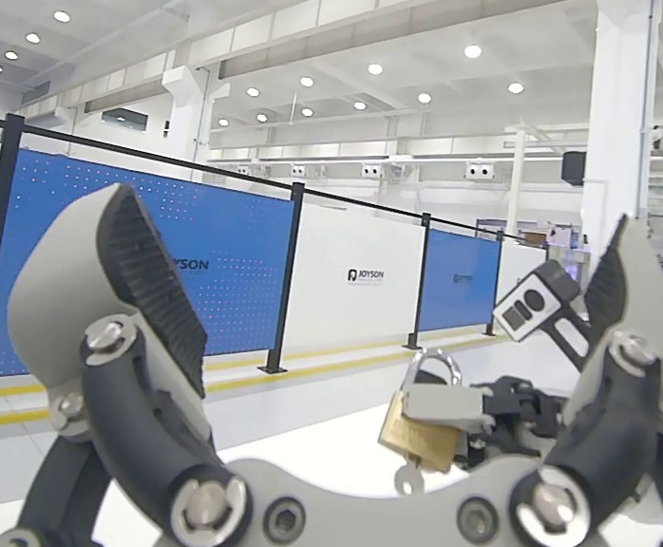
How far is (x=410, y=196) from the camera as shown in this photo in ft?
25.800

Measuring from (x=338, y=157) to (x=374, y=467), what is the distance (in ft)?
25.672

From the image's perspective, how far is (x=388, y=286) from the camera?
366.8 centimetres

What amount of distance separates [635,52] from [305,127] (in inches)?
243.13

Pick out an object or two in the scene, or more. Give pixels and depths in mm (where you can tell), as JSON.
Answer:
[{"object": "small silver key", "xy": [408, 480]}, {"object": "padlock", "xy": [418, 433], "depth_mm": 302}]

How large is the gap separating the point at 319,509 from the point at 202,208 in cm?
257.3

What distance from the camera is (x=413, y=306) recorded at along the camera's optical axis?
3934 millimetres

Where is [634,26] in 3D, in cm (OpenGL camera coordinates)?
(263.6, 213.7, -333.6)

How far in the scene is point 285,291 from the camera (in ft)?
9.808

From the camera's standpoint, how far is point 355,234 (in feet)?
10.943

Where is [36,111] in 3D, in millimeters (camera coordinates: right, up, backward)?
(-5726, 3123, -9016)

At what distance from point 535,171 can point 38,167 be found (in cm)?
668.7

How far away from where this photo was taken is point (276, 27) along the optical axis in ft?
20.305

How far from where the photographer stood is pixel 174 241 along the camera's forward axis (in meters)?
2.465

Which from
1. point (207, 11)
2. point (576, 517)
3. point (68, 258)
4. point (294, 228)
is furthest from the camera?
point (207, 11)

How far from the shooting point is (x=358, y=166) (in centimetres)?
801.1

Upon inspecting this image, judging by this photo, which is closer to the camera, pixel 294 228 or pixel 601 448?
pixel 601 448

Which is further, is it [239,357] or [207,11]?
[207,11]
